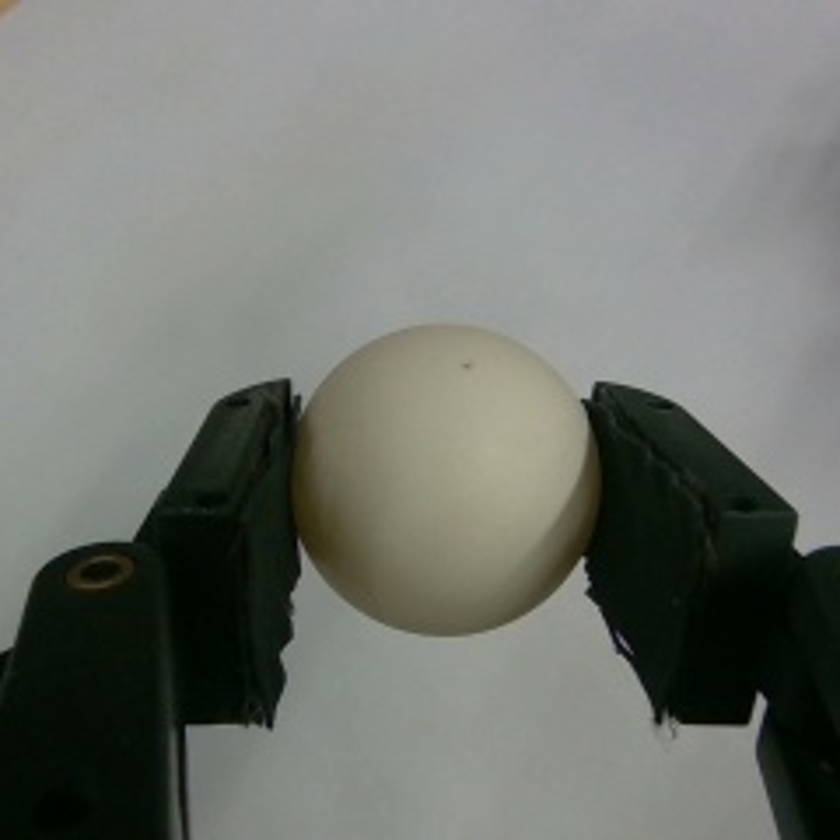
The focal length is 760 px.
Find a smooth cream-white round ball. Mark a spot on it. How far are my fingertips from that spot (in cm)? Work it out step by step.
Where the fingertips would meet: pixel (436, 471), depth ≈ 11.4 cm
Smooth cream-white round ball: pixel (446, 449), depth ≈ 8.4 cm
Ahead = object depth − fingertip depth = 8.4 − 11.4 = -3.0 cm
Right of the fingertips ≈ -0.1 cm
Down from the fingertips ≈ -0.4 cm
Distance = √(ahead² + right² + down²) = √((-3.0)² + (-0.1)² + (-0.4)²) = 3.0 cm
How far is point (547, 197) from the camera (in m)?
0.30
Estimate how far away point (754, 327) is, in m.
0.29
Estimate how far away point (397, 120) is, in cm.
31.0
